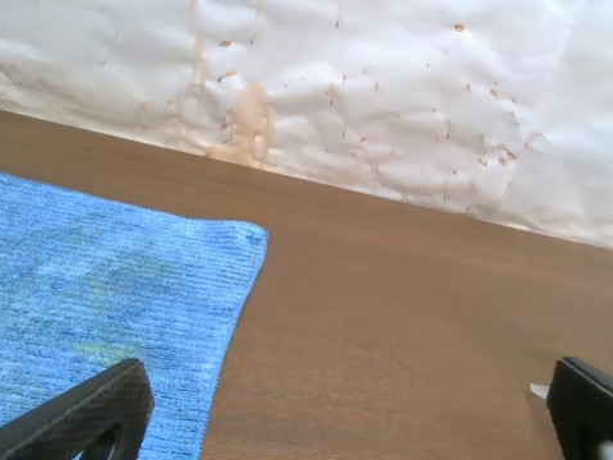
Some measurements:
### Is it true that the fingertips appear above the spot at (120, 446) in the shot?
yes

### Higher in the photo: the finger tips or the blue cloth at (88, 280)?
the blue cloth at (88, 280)

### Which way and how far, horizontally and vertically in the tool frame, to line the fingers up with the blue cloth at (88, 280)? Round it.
left by 0.21 metres / down by 0.11 metres

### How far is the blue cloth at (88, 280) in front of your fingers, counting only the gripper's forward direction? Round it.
~0.19 metres

